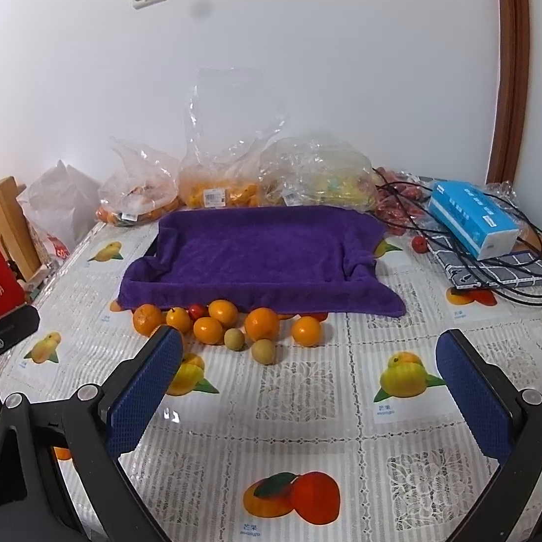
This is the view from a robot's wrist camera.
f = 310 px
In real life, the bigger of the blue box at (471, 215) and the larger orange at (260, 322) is the blue box.
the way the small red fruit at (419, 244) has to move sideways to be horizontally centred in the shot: left.
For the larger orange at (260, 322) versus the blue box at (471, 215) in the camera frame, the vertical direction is down.
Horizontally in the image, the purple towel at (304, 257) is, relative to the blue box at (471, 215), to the left.
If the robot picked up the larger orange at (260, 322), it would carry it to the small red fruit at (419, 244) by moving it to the right in the frame.
